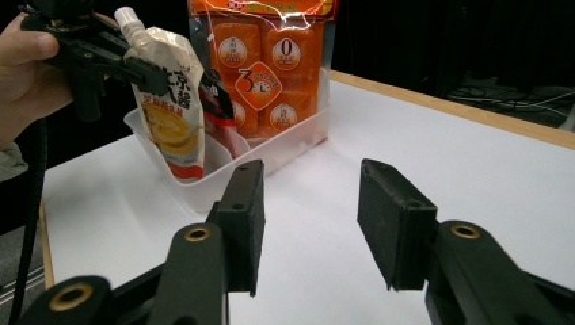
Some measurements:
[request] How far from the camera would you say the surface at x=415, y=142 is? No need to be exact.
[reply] 382 millimetres.
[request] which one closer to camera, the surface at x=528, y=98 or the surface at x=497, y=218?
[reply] The surface at x=497, y=218.
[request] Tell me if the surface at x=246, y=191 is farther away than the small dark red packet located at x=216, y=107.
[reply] No.
